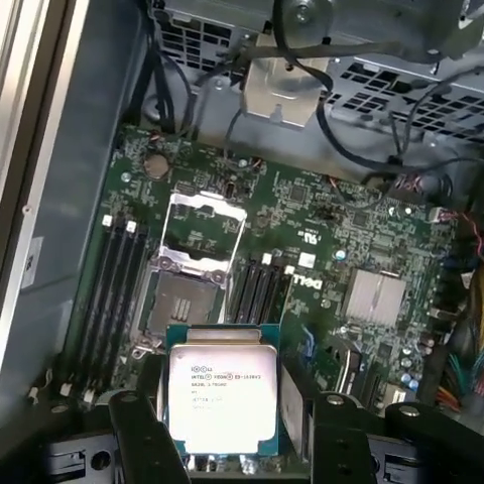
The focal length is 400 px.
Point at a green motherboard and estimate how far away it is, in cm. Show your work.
Position in the image: (345, 274)
Edge pixels: (88, 251), (430, 330)
Apparent size = √((430 − 88)² + (330 − 251)²) = 351 px
Actual size ≈ 30.5 cm
Depth = focal length × actual size ÷ apparent size = 400 × 30.5 ÷ 351 = 34.8 cm
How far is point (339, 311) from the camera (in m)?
0.345
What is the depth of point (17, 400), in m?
0.274
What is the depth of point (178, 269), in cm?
33.7
